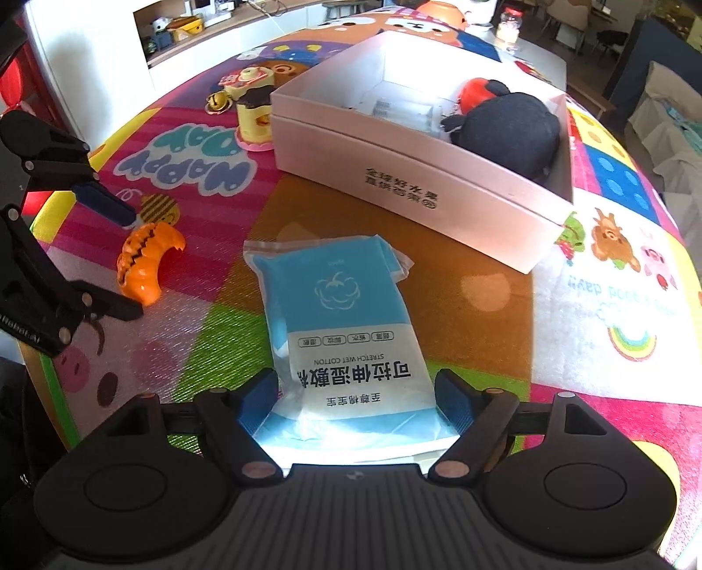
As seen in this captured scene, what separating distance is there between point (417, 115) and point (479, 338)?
206 millimetres

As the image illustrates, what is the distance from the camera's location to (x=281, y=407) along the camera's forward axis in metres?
0.108

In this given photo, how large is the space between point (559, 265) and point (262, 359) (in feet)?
0.688

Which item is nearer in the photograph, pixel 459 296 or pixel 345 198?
pixel 459 296

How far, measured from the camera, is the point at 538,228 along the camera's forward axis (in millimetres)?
163

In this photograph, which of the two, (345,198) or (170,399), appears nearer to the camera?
(170,399)

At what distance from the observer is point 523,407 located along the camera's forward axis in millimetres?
81

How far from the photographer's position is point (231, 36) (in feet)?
4.093

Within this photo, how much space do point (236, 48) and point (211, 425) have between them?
1.988m

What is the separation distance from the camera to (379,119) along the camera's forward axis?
6.42 inches

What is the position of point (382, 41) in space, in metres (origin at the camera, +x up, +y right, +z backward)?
(0.258, 0.027, -0.258)

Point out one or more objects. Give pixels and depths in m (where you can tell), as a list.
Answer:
- white box [421,184]: 0.184 m
- clear battery case [402,110]
- blue wet-cotton packet [347,333]: 0.119 m
- black plush [509,127]: 0.189 m
- red toy [476,94]

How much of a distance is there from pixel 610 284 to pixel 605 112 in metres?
1.650

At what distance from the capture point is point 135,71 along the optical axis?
38.08 inches

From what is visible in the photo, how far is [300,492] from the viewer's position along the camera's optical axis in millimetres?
49

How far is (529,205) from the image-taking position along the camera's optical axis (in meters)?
0.158

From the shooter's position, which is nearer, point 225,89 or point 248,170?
point 248,170

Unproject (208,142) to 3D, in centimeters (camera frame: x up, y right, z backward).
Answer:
(14.0, -13.5, -25.3)
